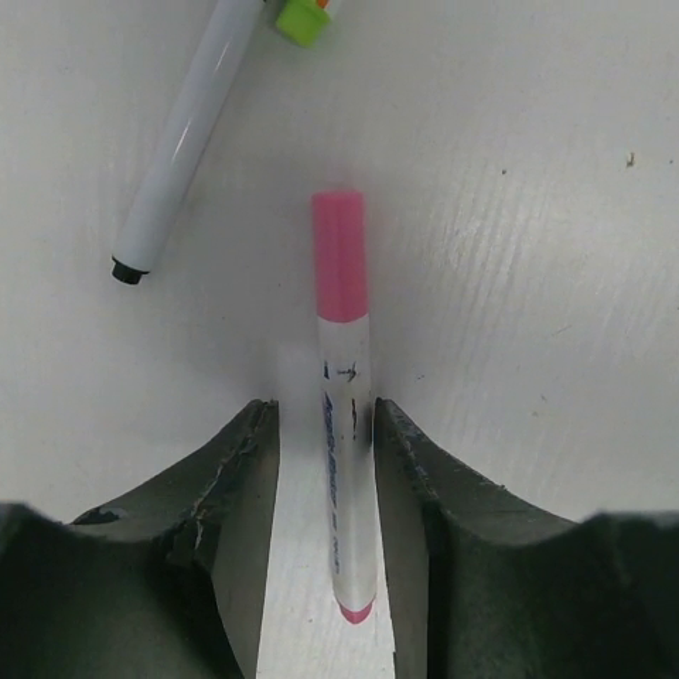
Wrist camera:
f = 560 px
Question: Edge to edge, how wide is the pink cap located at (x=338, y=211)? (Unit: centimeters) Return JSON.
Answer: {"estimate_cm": 1.1}

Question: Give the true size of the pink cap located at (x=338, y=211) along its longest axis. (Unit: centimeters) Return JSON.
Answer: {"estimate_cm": 3.0}

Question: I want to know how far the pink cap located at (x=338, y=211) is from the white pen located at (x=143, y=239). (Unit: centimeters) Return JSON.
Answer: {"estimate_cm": 4.7}

